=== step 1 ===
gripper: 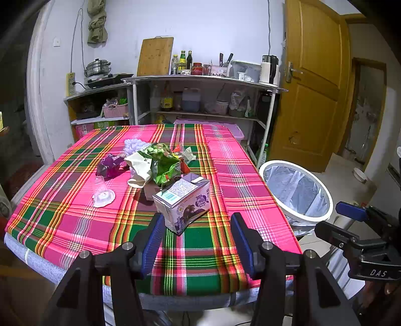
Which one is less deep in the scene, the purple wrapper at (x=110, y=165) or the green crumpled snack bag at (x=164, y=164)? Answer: In this photo, of the purple wrapper at (x=110, y=165) and the green crumpled snack bag at (x=164, y=164), the one closer to the camera is the green crumpled snack bag.
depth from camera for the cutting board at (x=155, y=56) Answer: The distance between the camera and the cutting board at (x=155, y=56) comes out to 42.2 inches.
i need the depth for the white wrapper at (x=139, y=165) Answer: The camera sees the white wrapper at (x=139, y=165) at a depth of 8.0 inches.
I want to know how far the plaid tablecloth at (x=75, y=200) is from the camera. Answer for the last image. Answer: Relative to the camera, the plaid tablecloth at (x=75, y=200) sits at a depth of 8.8 inches.
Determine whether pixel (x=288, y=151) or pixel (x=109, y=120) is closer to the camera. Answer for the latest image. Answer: Of pixel (x=288, y=151) and pixel (x=109, y=120), nearest the camera position is pixel (x=109, y=120).
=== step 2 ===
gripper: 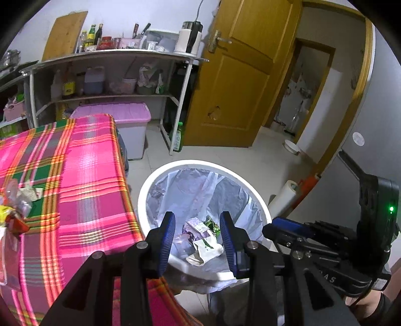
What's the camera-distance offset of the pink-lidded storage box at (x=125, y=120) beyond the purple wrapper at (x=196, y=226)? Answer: The pink-lidded storage box at (x=125, y=120) sits deeper in the scene than the purple wrapper at (x=196, y=226), by 16.4 inches.
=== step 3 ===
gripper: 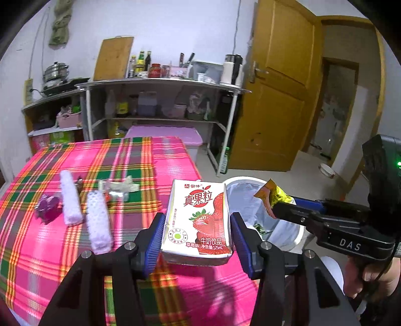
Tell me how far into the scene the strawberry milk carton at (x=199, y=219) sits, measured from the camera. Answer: The distance from the camera to the strawberry milk carton at (x=199, y=219) is 4.6 inches.
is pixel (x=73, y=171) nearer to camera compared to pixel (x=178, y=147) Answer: Yes
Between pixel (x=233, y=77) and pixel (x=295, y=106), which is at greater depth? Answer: In this photo, of pixel (x=233, y=77) and pixel (x=295, y=106), the more distant one is pixel (x=295, y=106).
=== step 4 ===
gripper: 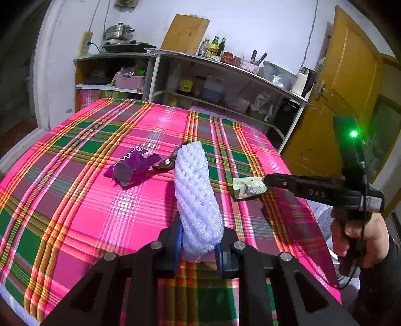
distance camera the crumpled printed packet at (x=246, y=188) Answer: The crumpled printed packet at (x=246, y=188) lies at roughly 8.2 inches from the camera.
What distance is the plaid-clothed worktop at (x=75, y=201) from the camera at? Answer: From where the picture was taken, the plaid-clothed worktop at (x=75, y=201) is about 5.6 inches away.
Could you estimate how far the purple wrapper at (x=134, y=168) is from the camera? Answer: In this image, the depth of the purple wrapper at (x=134, y=168) is roughly 6.4 inches.
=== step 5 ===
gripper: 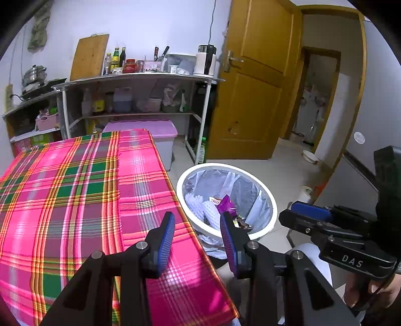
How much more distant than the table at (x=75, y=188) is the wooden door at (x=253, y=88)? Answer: Behind the table at (x=75, y=188), at a greater camera distance, sits the wooden door at (x=253, y=88), by 34.2 inches.
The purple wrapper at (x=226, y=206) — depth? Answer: The image puts the purple wrapper at (x=226, y=206) at a depth of 15.4 inches.
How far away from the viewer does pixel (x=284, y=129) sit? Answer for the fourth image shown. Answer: The distance between the camera and pixel (x=284, y=129) comes out to 42.8 inches.
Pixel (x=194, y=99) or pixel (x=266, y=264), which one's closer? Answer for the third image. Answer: Of pixel (x=194, y=99) and pixel (x=266, y=264), the one nearer the lens is pixel (x=266, y=264).
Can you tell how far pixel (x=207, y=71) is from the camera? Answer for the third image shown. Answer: The range from the camera to pixel (x=207, y=71) is 39.2 inches.
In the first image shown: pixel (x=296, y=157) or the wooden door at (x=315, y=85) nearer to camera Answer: For pixel (x=296, y=157) versus the wooden door at (x=315, y=85), closer to the camera is the wooden door at (x=315, y=85).
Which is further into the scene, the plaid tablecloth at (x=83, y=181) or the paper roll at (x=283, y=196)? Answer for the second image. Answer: Of the two, the plaid tablecloth at (x=83, y=181) and the paper roll at (x=283, y=196), the farther is the paper roll.
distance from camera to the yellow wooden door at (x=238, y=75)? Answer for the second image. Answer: The distance between the lens and the yellow wooden door at (x=238, y=75) is 39.4 inches.
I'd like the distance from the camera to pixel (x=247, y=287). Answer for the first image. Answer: Pixel (x=247, y=287) has a depth from the camera of 5.3 inches.
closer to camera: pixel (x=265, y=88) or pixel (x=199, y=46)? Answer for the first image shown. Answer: Out of pixel (x=265, y=88) and pixel (x=199, y=46), closest to the camera is pixel (x=265, y=88).
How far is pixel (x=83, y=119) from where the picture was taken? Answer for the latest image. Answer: Pixel (x=83, y=119) is at a depth of 40.6 inches.
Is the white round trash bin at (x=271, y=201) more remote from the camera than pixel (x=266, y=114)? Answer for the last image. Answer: No
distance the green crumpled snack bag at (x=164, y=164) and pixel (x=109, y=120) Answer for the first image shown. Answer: Measured point to point, the green crumpled snack bag at (x=164, y=164) and pixel (x=109, y=120) are 45.1 inches apart.
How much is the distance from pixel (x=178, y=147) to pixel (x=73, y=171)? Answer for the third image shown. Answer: The distance separating pixel (x=178, y=147) and pixel (x=73, y=171) is roughly 12.6 inches.
